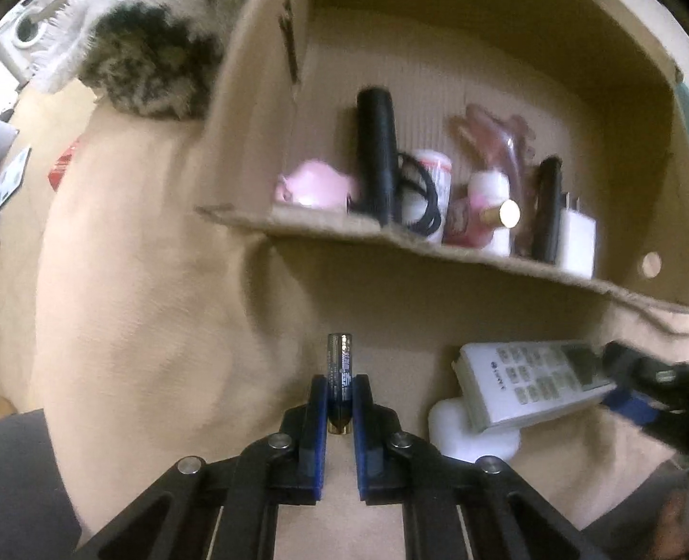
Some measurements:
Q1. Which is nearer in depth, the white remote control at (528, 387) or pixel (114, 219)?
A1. The white remote control at (528, 387) sits closer.

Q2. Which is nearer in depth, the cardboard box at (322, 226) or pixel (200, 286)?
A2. The cardboard box at (322, 226) sits closer.

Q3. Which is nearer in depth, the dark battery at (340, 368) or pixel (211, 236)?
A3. The dark battery at (340, 368) sits closer.

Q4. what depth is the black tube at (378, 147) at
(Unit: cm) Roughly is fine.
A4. Depth: 13 cm.

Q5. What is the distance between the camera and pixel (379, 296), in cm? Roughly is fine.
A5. 14 cm or so.

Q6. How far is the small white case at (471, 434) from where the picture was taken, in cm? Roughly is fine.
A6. Depth: 11 cm.

